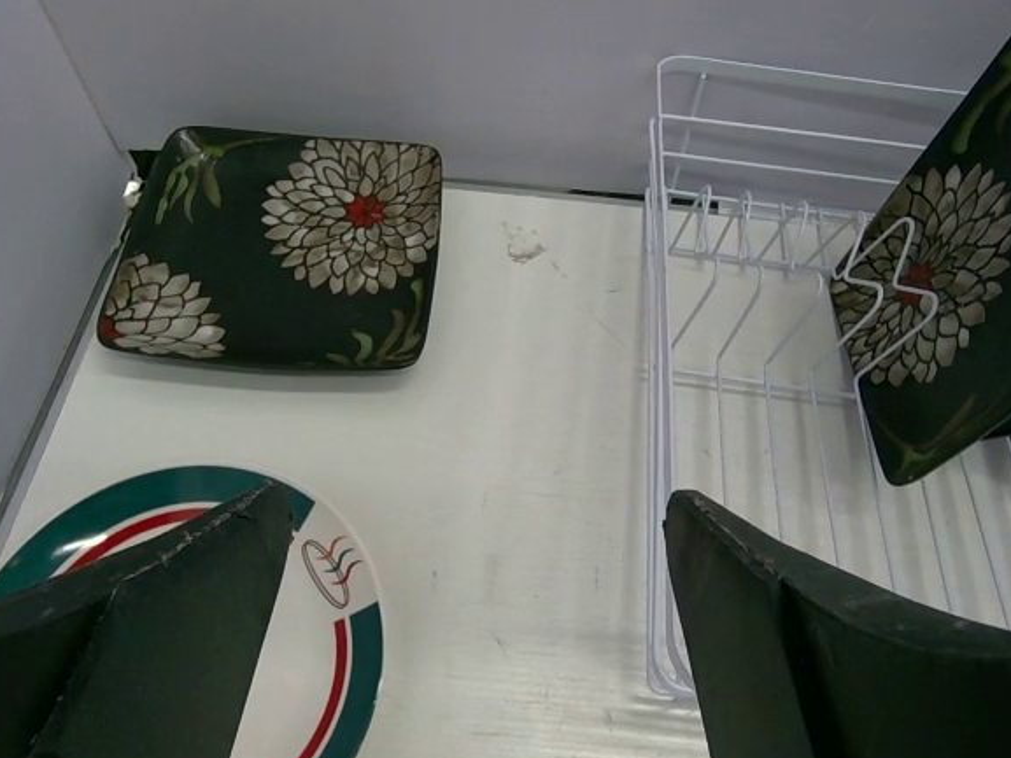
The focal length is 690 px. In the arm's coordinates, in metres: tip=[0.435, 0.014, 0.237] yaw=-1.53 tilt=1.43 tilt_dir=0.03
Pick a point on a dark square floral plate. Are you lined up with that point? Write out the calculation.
Dark square floral plate: pixel (964, 340)
Spot straight below the gripper: (448, 692)
Gap right in the picture ≈ 0.262 m
Gap up in the picture ≈ 0.163 m
Picture right, in the arm's axes = (cos(yaw), sin(yaw)) = (cos(-1.53), sin(-1.53)) = (0.041, -0.999)
Picture up, in the arm's axes = (-sin(yaw), cos(yaw)) = (0.999, 0.041)
Move = gap right × picture right + gap up × picture up = 0.262 × (0.041, -0.999) + 0.163 × (0.999, 0.041) = (0.174, -0.255) m
Goal = tip + move = (0.435, 0.014) + (0.174, -0.255) = (0.609, -0.241) m
Length of the move = √(0.174² + (-0.255)²) = 0.309 m
Lined up (within 0.02 m)? 0.309 ≥ 0.02, so no
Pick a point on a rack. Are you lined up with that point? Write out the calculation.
Rack: pixel (754, 412)
Spot straight below the gripper: (448, 692)
Gap right in the picture ≈ 0.185 m
Gap up in the picture ≈ 0.171 m
Picture right, in the arm's axes = (cos(yaw), sin(yaw)) = (cos(-1.53), sin(-1.53)) = (0.041, -0.999)
Picture up, in the arm's axes = (-sin(yaw), cos(yaw)) = (0.999, 0.041)
Move = gap right × picture right + gap up × picture up = 0.185 × (0.041, -0.999) + 0.171 × (0.999, 0.041) = (0.178, -0.178) m
Goal = tip + move = (0.435, 0.014) + (0.178, -0.178) = (0.613, -0.164) m
Length of the move = √(0.178² + (-0.178)²) = 0.252 m
Lined up (within 0.02 m)? 0.252 ≥ 0.02, so no
